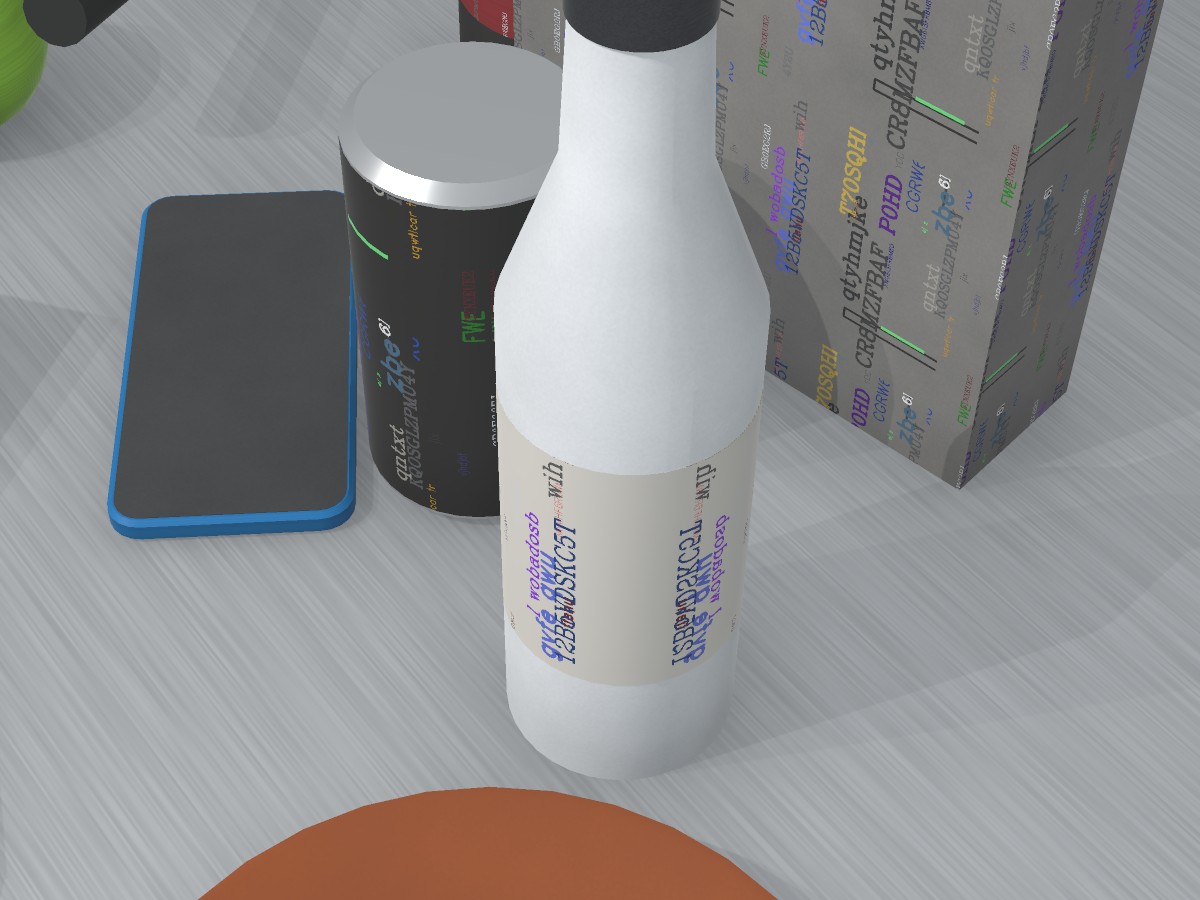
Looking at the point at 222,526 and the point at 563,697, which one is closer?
the point at 563,697

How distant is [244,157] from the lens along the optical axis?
2.292 feet

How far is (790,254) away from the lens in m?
0.592

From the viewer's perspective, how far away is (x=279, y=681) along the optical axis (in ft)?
1.798

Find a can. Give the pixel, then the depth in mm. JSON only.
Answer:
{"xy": [440, 253], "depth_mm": 511}

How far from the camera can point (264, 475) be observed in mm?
588

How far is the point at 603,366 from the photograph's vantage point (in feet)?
1.394

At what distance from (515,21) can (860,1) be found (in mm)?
138

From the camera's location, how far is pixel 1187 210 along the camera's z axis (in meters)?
0.686

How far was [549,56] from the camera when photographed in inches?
24.39

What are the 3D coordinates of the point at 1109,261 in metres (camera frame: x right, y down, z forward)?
(0.164, -0.061, 0.668)

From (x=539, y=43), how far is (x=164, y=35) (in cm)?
19.0

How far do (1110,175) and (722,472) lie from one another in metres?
0.171

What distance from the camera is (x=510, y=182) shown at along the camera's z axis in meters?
0.501

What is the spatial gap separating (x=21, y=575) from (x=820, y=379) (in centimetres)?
23.6

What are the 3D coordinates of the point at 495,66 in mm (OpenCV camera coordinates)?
(-27, -99, 532)

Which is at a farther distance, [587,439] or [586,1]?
[587,439]
